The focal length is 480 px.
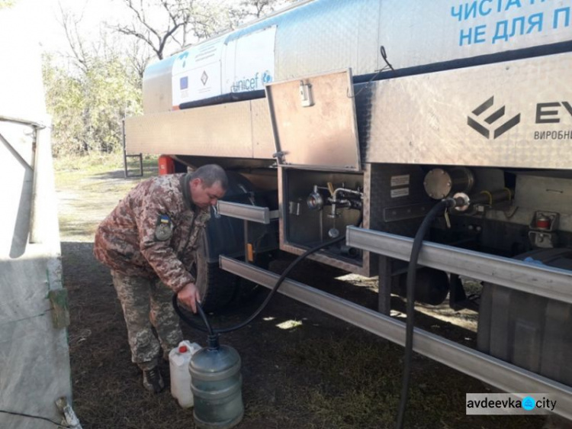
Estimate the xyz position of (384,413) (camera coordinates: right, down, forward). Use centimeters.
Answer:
(57, 114, 276)

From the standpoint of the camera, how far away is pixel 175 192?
2750 mm

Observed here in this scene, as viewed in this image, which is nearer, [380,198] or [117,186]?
[380,198]

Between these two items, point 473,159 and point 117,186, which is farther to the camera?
point 117,186

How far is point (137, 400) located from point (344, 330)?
66.2 inches

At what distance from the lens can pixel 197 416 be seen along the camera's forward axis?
2.69 m

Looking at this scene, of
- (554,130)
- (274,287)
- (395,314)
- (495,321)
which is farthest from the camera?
(395,314)

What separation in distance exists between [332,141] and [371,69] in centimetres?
52

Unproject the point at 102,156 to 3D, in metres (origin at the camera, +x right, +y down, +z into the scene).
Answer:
(-7.76, -2.47, 20.30)

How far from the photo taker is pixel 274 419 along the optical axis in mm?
2768

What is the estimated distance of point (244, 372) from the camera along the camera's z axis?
3.30m

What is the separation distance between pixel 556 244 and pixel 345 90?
124 centimetres

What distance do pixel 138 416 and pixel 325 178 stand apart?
1868 mm

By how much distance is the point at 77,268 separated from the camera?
18.5ft

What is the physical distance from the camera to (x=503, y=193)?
8.04 ft

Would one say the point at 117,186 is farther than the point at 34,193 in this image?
Yes

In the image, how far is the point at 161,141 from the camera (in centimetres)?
433

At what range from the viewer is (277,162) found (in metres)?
2.99

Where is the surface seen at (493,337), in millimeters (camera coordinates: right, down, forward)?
(898, 532, 2072)

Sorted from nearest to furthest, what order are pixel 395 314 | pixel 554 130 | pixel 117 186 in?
pixel 554 130
pixel 395 314
pixel 117 186

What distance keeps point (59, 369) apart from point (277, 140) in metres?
1.70

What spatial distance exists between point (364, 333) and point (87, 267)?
352 cm

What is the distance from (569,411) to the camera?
173 cm
